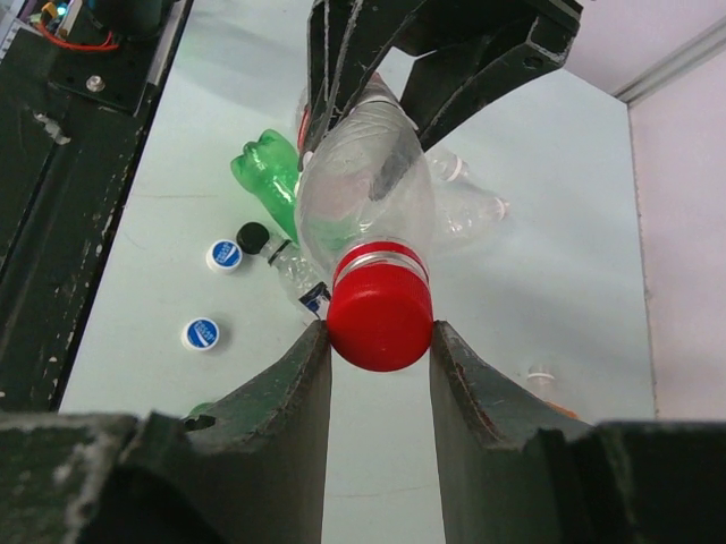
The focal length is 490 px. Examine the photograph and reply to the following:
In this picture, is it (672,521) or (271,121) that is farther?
(271,121)

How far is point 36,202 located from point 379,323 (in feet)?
1.29

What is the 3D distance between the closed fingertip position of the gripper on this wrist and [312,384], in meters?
0.05

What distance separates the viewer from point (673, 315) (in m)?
0.70

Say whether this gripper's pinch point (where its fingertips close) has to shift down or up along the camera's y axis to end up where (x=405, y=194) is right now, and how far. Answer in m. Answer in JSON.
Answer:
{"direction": "up", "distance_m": 0.048}

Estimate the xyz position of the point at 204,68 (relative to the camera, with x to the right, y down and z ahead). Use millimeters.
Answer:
(-163, -211, 511)

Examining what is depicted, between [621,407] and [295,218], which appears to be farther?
[621,407]

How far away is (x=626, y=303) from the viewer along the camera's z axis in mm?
705

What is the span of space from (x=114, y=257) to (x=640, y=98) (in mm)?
885

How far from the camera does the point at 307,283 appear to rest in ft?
1.46

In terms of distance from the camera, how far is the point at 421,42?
9.14 inches

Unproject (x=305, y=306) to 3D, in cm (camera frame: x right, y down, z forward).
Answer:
(-5.2, 3.1, 44.8)

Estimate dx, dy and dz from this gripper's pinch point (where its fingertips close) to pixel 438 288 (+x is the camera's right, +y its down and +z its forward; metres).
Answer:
(0.082, 0.001, 0.413)

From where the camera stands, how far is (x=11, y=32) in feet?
1.44

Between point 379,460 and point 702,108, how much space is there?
0.73 metres

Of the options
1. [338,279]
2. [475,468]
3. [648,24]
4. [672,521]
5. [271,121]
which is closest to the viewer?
[672,521]

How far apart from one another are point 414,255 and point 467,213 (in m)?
0.44

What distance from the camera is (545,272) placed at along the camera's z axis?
2.120 feet

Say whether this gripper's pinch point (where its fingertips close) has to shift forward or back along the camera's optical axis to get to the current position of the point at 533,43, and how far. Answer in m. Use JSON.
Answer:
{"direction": "forward", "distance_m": 0.029}

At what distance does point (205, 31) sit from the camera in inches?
20.58

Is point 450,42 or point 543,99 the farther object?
point 543,99

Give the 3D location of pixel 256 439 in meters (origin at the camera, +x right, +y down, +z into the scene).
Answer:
(-0.015, 0.023, 0.068)

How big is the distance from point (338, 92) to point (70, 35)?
37.9 centimetres

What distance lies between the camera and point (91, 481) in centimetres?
3.6

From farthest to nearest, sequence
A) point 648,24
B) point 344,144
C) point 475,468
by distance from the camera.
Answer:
point 648,24
point 344,144
point 475,468

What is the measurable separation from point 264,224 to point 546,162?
44.3 cm

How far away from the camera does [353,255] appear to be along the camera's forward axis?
15.1 centimetres
